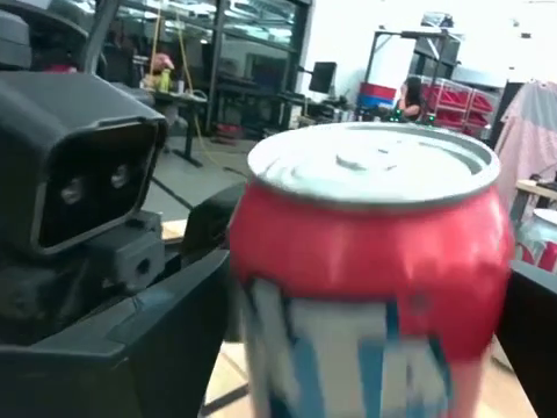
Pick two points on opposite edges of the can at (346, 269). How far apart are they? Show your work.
True size ≈ 5.8 cm
Endpoints: (231, 269), (508, 269)
Size in the image = 508 − 231 = 277 px
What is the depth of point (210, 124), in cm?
524.3
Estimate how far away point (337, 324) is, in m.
0.068
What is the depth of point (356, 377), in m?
0.071
